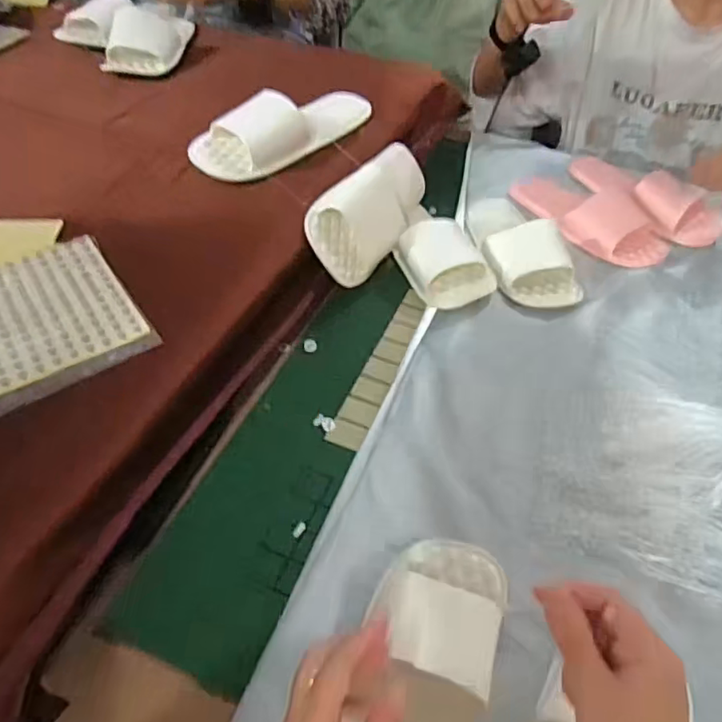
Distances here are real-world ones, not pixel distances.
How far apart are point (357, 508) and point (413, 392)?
5.79 inches

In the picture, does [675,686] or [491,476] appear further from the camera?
[491,476]

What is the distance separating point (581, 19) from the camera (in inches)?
39.64

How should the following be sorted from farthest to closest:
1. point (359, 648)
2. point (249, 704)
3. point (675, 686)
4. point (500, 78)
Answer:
point (500, 78)
point (249, 704)
point (359, 648)
point (675, 686)

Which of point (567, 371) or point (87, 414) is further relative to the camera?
point (567, 371)

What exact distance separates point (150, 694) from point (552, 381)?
0.472 m

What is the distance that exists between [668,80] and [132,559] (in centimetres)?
110.0

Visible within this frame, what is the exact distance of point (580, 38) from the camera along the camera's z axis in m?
1.022

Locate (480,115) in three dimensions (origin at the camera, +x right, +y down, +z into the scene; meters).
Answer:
(0.218, -0.449, 1.069)

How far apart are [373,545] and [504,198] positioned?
0.570 meters

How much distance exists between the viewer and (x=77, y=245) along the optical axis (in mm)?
597

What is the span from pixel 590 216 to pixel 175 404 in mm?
588

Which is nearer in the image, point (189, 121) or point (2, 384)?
point (2, 384)

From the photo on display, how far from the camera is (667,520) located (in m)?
0.501

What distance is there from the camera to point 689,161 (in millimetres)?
1040

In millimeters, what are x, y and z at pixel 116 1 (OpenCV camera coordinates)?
(-379, -556, 921)

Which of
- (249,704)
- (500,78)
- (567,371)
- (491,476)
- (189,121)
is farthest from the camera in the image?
(500,78)

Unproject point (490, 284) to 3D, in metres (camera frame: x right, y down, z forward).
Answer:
(0.159, -0.094, 0.712)

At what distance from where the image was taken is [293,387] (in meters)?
0.622

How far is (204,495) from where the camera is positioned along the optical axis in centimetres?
52.2

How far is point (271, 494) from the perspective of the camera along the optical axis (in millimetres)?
528

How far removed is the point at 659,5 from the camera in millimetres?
961

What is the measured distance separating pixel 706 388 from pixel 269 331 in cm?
46.8
